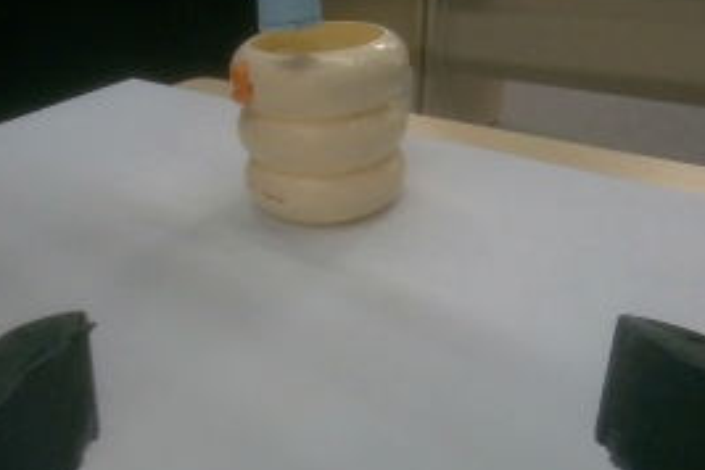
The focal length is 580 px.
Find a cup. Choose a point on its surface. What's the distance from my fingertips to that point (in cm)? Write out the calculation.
Where the fingertips would meet: at (337, 342), depth ≈ 11.2 cm
Cup: at (323, 120), depth ≈ 30.8 cm
Forward = object depth - fingertip depth = 30.8 - 11.2 = 19.6 cm
Right of the fingertips ≈ 0.9 cm
Down from the fingertips ≈ -10.5 cm
Straight-line distance = sqrt(forward^2 + right^2 + down^2) = sqrt(19.6^2 + 0.9^2 + (-10.5)^2) = 22.3 cm
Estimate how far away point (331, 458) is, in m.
0.21
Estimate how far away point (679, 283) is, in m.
0.28
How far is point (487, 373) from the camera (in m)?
0.24
